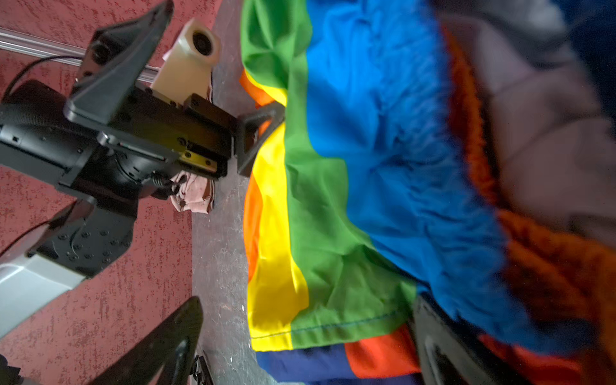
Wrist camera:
How far apart are pixel [480, 135] and pixel [554, 165] in real space, point to point?

Approximately 2.3cm.

I'm trying to figure out how much farther back pixel [67, 280] is than pixel [554, 165]. Any idea?

Pixel [67, 280] is 14.1cm farther back.

9cm — is pixel [88, 208] closer than that to the camera?

no

Pixel [537, 46] and pixel [201, 28]: which of them is farther from the lens?

I think pixel [201, 28].

